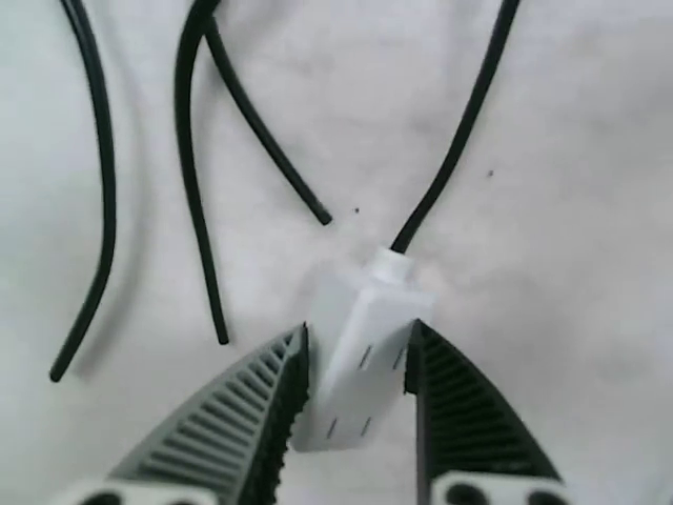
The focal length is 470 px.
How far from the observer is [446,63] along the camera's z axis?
11.4cm

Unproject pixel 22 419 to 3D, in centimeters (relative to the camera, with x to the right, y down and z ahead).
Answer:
(-11.1, 5.8, 16.7)

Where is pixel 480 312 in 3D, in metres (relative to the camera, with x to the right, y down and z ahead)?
(0.042, 0.017, 0.141)

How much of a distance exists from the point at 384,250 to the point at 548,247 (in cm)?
4.6

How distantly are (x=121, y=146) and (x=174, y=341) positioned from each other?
6.1cm

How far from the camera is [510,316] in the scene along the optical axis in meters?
0.141

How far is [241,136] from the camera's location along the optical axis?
0.403 ft

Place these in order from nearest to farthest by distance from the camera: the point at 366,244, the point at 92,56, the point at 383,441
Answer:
the point at 92,56
the point at 366,244
the point at 383,441

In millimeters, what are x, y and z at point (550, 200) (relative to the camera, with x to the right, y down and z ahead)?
(57, -14, 126)

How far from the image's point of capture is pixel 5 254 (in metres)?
0.141

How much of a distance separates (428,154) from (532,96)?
2.8 cm

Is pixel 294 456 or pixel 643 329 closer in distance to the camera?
pixel 643 329

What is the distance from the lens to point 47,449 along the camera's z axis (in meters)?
0.172

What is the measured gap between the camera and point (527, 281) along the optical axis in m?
0.136

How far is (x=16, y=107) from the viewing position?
0.403 ft

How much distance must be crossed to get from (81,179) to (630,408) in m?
0.178

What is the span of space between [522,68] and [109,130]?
3.98 inches

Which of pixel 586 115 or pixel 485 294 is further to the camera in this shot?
pixel 485 294

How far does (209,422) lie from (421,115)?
0.085 m

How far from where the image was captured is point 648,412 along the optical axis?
15.1cm

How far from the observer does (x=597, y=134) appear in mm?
119

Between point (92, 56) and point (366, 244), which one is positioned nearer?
point (92, 56)

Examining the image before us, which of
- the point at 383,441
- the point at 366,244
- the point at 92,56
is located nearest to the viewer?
the point at 92,56
